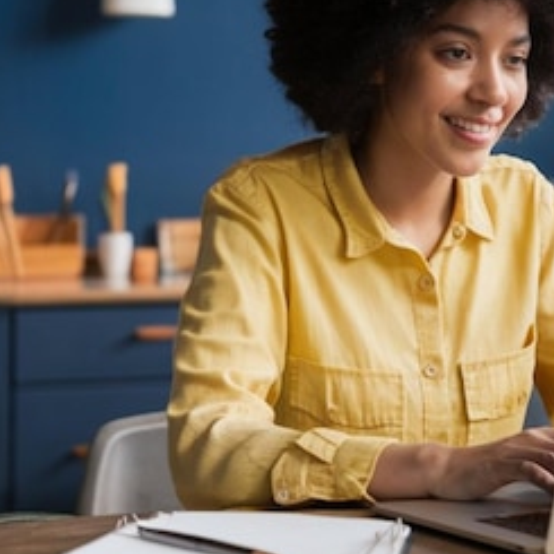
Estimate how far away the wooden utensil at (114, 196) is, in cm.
459.4
